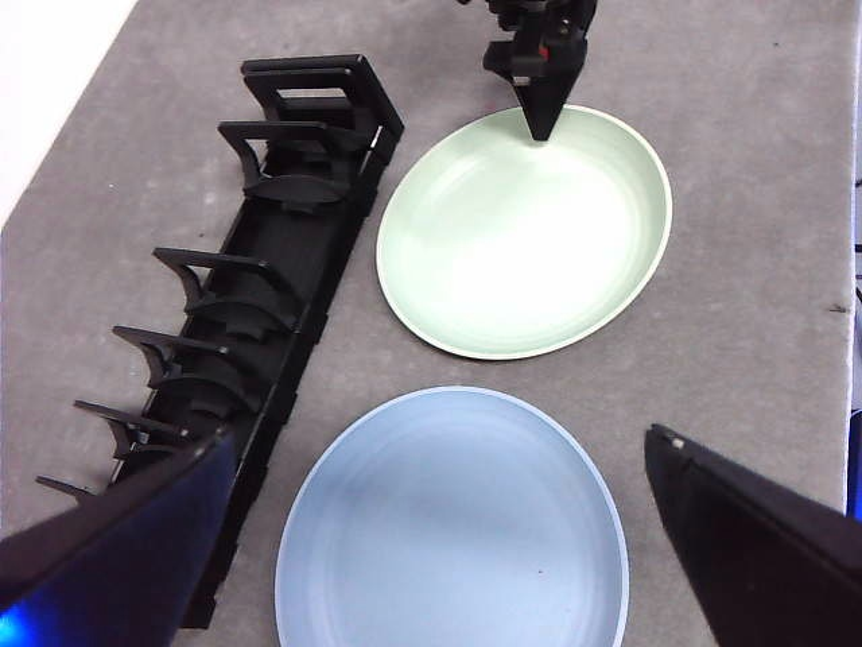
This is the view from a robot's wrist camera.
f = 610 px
- Relative to where the hand is now, is the pale green plate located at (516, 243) left or right?
A) right
B) left
- A)
- How far forward of the tool tip is the pale green plate, along the tool axis?
A) 0.141 metres
B) 0.664 metres
C) 0.065 metres
D) 0.306 metres
- D)
